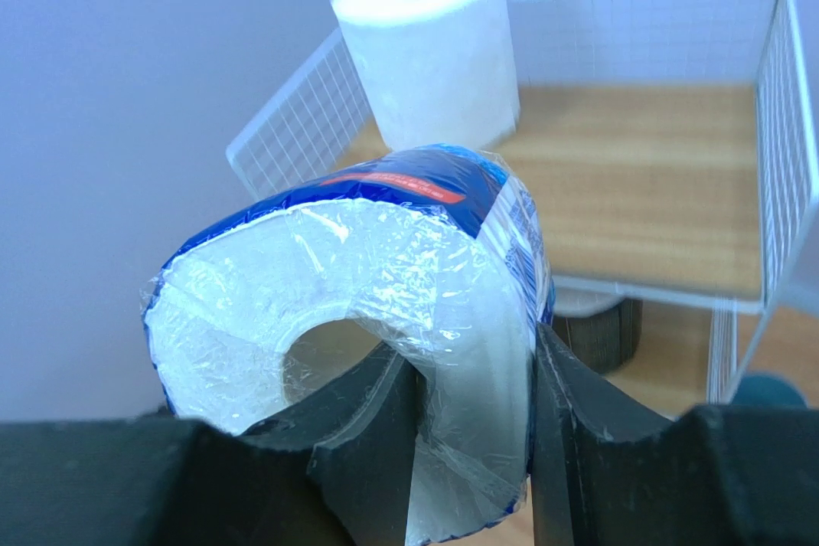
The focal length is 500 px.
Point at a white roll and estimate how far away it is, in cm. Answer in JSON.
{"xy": [430, 47], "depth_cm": 29.0}
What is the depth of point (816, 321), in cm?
65.3
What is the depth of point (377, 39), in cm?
29.1
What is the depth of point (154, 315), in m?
0.114
